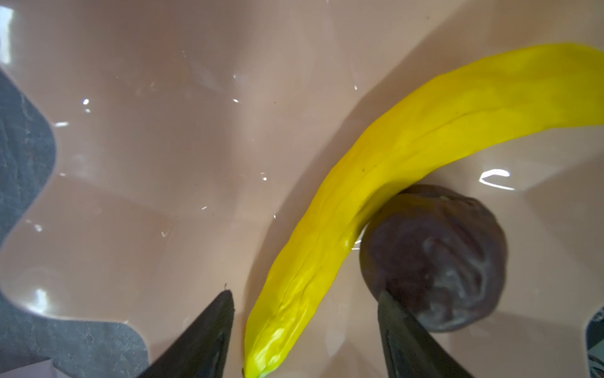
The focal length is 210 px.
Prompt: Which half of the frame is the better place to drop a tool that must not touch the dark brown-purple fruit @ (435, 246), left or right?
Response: Left

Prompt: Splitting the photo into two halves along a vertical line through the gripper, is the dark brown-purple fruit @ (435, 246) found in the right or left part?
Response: Right

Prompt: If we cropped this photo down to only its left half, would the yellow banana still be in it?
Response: No

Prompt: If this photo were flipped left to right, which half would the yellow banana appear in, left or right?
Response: Left

